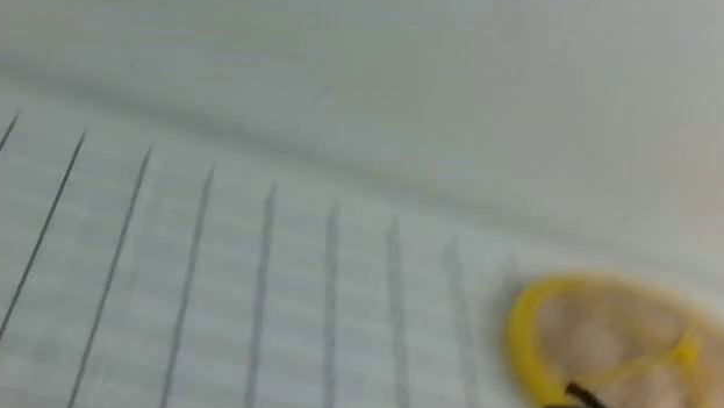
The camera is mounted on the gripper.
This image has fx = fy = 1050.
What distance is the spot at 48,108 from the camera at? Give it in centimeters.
76.2 centimeters
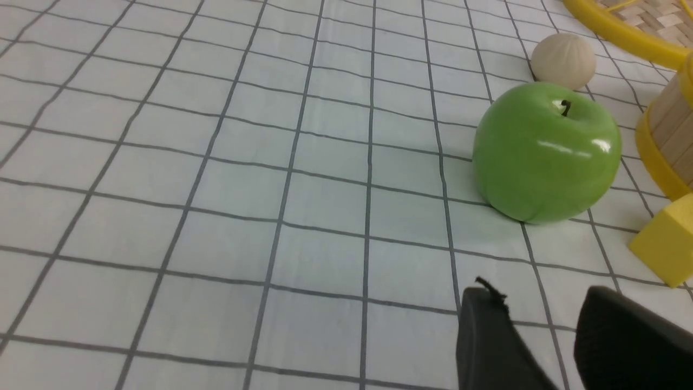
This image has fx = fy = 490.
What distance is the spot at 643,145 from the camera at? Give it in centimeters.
37.7 centimeters
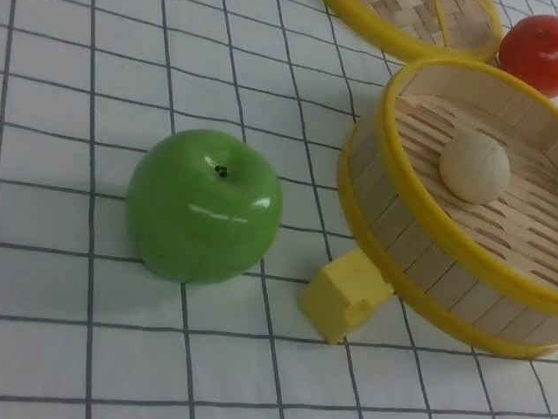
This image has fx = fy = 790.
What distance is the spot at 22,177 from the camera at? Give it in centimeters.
43.7 centimeters
